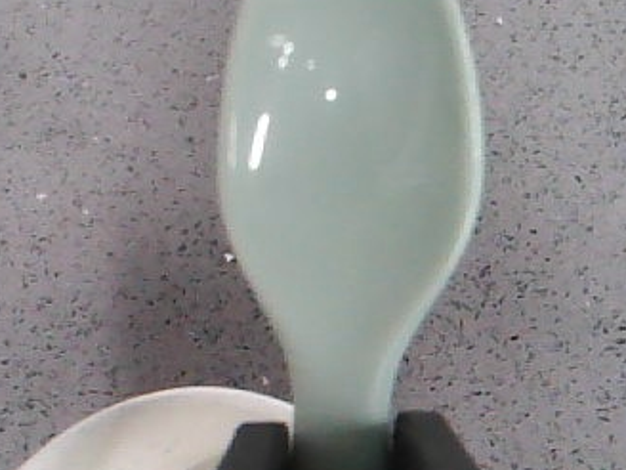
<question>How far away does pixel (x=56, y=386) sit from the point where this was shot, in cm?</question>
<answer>about 30.2 cm</answer>
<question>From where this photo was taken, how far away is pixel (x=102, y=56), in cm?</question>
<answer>about 35.1 cm</answer>
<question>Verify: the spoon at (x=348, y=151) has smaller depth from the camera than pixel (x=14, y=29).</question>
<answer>yes</answer>
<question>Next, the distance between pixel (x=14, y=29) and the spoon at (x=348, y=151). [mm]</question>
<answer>about 255 mm</answer>
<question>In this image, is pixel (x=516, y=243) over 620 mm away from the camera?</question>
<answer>no</answer>
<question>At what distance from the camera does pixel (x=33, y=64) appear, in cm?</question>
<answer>about 35.1 cm</answer>
